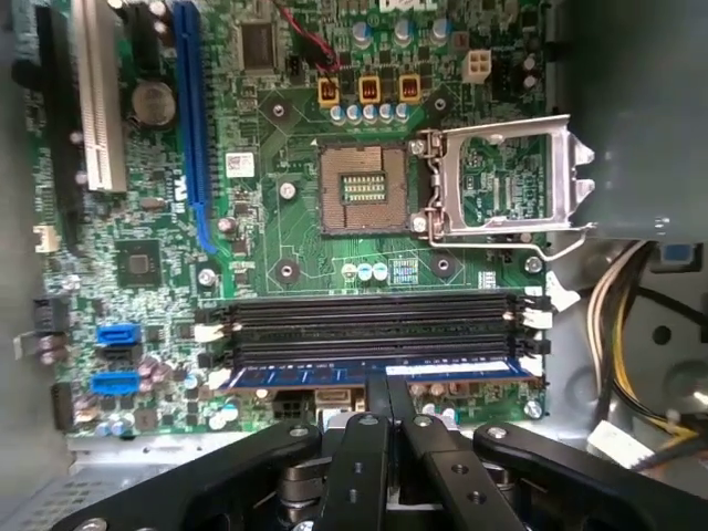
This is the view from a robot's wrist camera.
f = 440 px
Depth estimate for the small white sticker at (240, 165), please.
It's roughly 206 mm from the lens.
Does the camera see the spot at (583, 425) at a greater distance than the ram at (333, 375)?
yes
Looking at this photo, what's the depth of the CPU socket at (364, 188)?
Its depth is about 206 mm.
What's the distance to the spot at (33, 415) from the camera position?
I'd estimate 205 mm.
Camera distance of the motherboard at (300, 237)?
Estimated at 209 mm.
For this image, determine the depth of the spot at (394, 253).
About 209 mm.
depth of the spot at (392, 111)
About 201 mm.
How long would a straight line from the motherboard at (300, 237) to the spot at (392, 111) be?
It comes to 72 mm.
